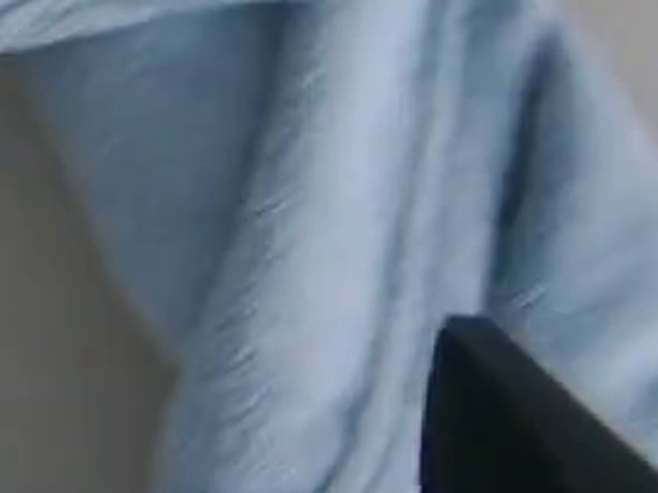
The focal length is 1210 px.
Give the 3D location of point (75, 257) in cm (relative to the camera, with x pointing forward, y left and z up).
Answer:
(27.9, 5.8, -0.3)

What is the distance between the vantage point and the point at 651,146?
29.2 centimetres

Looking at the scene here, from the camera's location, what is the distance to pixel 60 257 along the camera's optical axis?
0.279 meters

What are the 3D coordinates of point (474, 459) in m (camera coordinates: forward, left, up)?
(0.107, -0.012, -0.017)

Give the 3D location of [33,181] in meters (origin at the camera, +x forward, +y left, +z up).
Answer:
(0.274, 0.068, 0.015)

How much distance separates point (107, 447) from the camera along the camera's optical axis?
289mm

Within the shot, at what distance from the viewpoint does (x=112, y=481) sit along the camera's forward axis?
0.290m

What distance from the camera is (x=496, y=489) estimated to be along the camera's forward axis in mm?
102

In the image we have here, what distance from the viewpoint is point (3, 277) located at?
0.910 ft

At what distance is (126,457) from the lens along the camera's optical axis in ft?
0.950

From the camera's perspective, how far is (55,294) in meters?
0.280

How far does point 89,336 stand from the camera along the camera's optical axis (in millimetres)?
283
